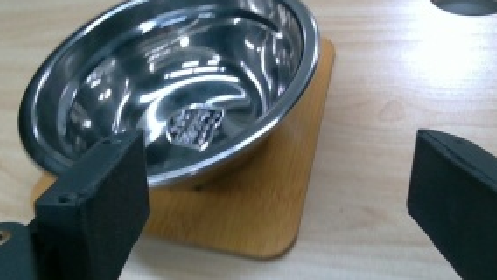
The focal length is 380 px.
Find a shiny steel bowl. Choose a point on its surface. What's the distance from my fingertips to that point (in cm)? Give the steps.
Where the fingertips would meet: at (277, 151), depth ≈ 11.2 cm
Shiny steel bowl: at (188, 67), depth ≈ 21.9 cm
Forward = object depth - fingertip depth = 21.9 - 11.2 = 10.7 cm
Right of the fingertips ≈ -4.3 cm
Down from the fingertips ≈ -4.2 cm
Distance = √(forward² + right² + down²) = √(10.7² + (-4.3)² + (-4.2)²) = 12.3 cm
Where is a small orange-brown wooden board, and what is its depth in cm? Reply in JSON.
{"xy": [233, 216], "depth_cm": 16.5}
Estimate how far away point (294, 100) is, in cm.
13.7
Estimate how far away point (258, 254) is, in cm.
15.2
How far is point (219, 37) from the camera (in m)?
0.21
